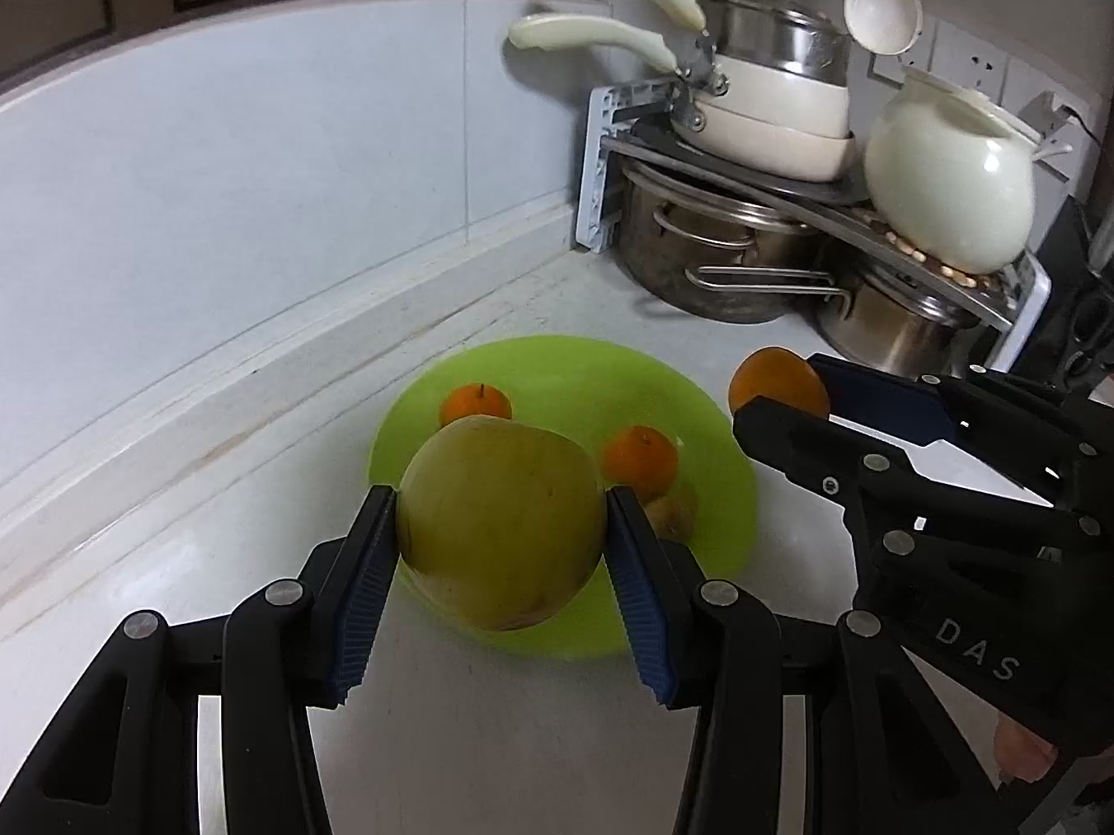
Q1. Estimate the yellow-green round fruit at [499, 505]'s real width, not how big it looks in the image.
A1. 4.5 cm

Q2. Roughly how far is the yellow-green round fruit at [499, 505] from the lime-green shallow plastic plate at [586, 390] in the actual scene?
A2. 25.1 cm

Q3. In this picture, how far from the camera is the yellow-green round fruit at [499, 505]?
A3. 9.5 cm

Q4. Depth to the lime-green shallow plastic plate at [586, 390], please.
A4. 33.8 cm

